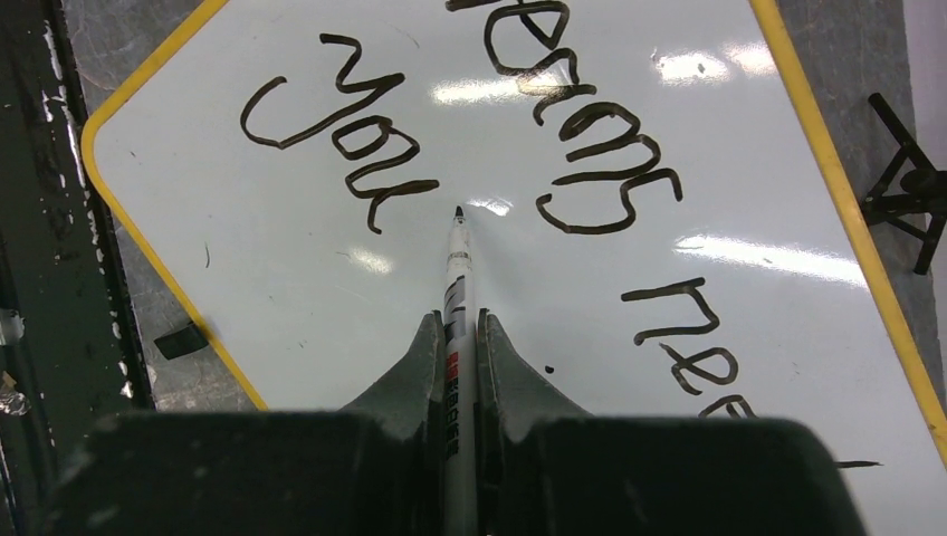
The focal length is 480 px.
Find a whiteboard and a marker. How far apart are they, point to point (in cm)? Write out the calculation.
Whiteboard: at (307, 290), depth: about 22.8 cm
Marker: at (458, 296), depth: about 14.7 cm
Difference across the image: about 7.3 cm
Depth difference = 22.8 - 14.7 = 8.1 cm
Straight-line distance = sqrt(difference across the image^2 + depth difference^2) = sqrt(7.3^2 + 8.1^2) = 10.9 cm
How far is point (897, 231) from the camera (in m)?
0.481
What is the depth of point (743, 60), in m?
0.154
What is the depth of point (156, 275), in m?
0.264
